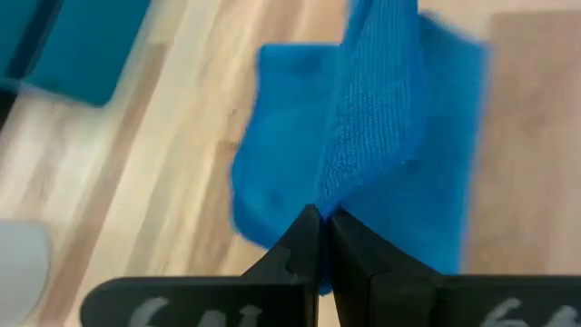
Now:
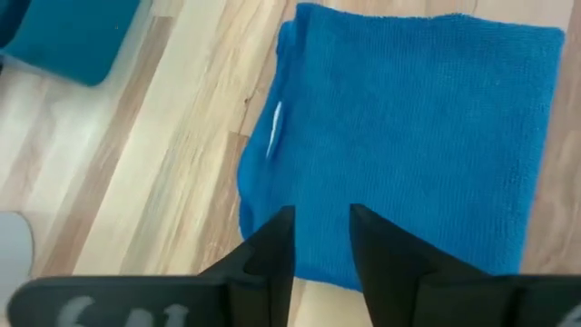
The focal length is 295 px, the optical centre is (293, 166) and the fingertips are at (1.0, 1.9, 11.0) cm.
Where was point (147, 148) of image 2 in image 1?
[147, 159]
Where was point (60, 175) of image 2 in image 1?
[71, 188]
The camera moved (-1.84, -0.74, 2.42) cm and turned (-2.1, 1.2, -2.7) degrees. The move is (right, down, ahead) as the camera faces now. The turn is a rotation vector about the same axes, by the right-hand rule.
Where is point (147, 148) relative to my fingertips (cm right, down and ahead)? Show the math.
Same point in image 1: (147, 159)
Lens distortion: small
Without the rotation = (147, 159) rotated by (2.1, -1.2, 2.7) degrees = (140, 141)
Parallax in x = 140 - 147 = -7 px, too small to triangulate
Depth ≈ 22.8 cm
Right of the camera = (x - centre x) × depth / focal length = (147 - 293) × 22.8 / 295 = -11.3 cm
Down from the camera = (y - centre y) × depth / focal length = (148 - 166) × 22.8 / 295 = -1.4 cm
From the fingertips = (right, down, depth) - fingertips = (-11.3, -1.4, 22.8) - (1.0, 1.9, 11.0) = (-12.3, -3.3, 11.8) cm
Between the fingers? no
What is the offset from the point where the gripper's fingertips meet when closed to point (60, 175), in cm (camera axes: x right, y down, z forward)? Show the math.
Same point in image 1: (71, 188)
Lens distortion: small
Without the rotation = (71, 188) rotated by (2.1, -1.2, 2.7) degrees = (61, 167)
Parallax in y = 167 - 175 = -8 px, too small to triangulate
Depth ≈ 25.5 cm
Right of the camera ≈ -20.4 cm
Down from the camera ≈ 0.8 cm
From the fingertips = (right, down, depth) - fingertips = (-20.4, 0.8, 25.5) - (1.0, 1.9, 11.0) = (-21.4, -1.1, 14.5) cm
Between the fingers? no
